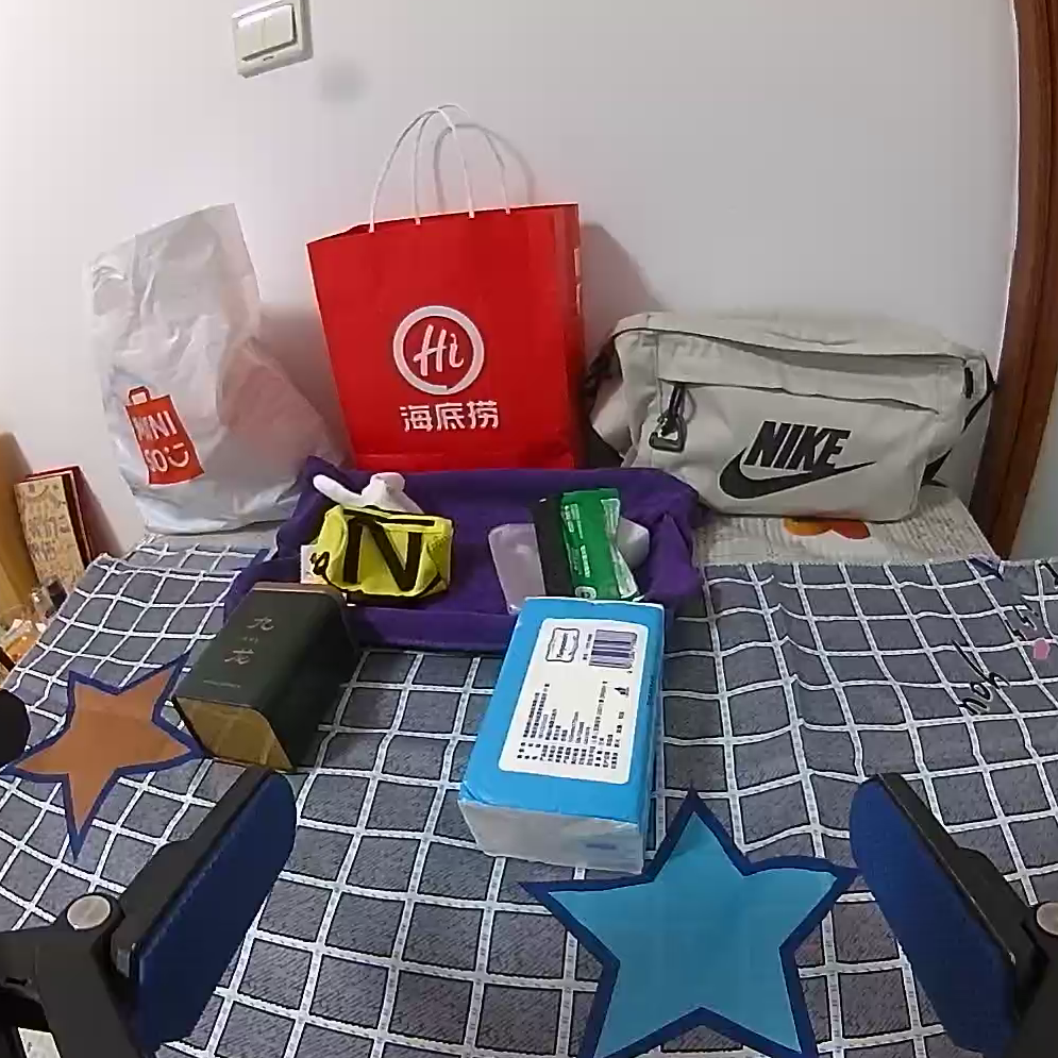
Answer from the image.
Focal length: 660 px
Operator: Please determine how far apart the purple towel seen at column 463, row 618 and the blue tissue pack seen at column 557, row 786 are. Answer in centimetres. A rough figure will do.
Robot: 17 centimetres
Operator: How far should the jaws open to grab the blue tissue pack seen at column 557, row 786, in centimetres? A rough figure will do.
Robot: 9 centimetres
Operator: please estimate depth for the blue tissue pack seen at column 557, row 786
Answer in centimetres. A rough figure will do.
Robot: 30 centimetres
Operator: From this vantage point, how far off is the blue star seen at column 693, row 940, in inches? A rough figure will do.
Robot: 11 inches
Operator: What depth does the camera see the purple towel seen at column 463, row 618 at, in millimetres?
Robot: 437 millimetres
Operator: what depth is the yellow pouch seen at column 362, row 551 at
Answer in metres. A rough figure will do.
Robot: 0.49 metres
